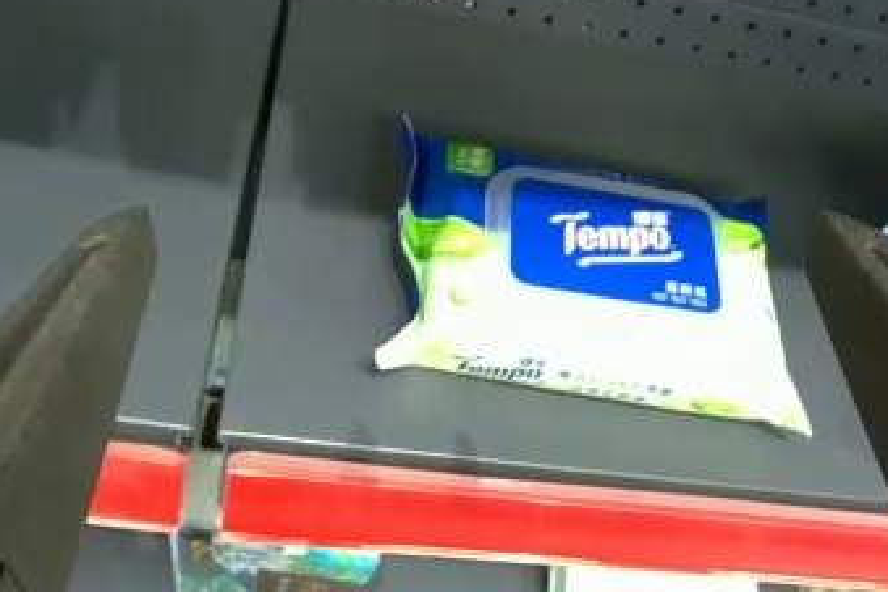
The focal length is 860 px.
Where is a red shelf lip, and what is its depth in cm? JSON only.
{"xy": [313, 501], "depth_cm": 35.2}
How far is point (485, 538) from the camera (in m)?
0.372
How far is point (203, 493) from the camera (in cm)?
34.6
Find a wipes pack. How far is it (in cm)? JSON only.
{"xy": [590, 271], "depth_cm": 37.7}
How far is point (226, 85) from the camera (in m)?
0.467
